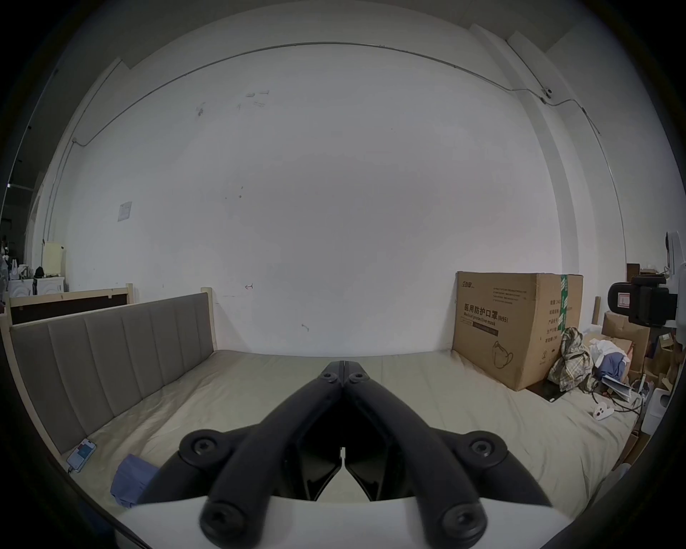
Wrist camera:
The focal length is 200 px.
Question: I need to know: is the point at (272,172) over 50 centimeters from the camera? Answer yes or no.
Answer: yes

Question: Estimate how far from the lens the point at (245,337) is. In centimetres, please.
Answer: approximately 109.7 centimeters

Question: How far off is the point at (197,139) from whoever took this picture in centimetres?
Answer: approximately 103.5 centimeters

